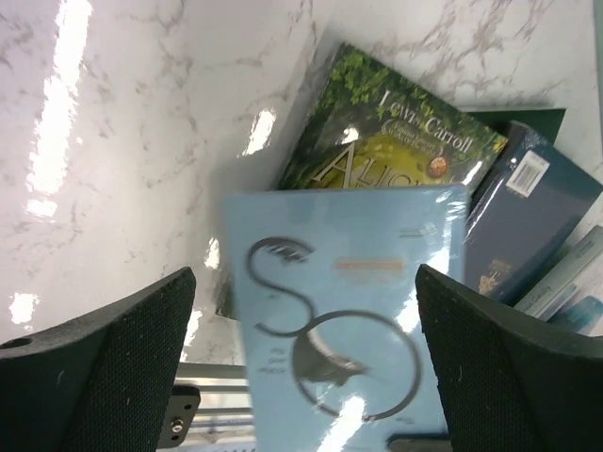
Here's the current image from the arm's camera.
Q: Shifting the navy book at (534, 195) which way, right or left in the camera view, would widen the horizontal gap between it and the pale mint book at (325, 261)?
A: right
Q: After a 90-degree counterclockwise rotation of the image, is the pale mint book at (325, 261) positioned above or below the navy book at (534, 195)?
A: below
